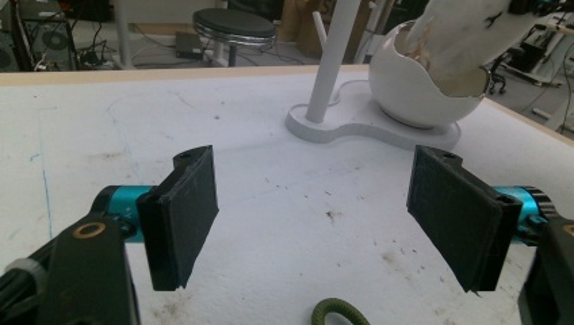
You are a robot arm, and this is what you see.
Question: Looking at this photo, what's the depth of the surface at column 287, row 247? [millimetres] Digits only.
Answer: 194

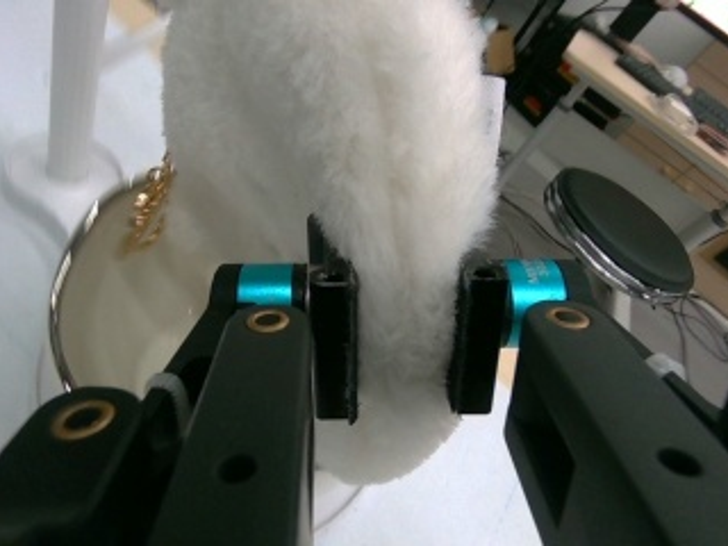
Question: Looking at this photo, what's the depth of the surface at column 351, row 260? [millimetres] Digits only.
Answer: 97

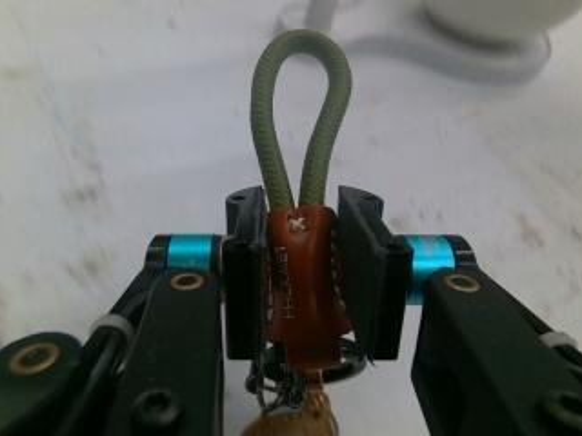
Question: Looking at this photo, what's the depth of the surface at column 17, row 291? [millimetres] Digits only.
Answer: 136

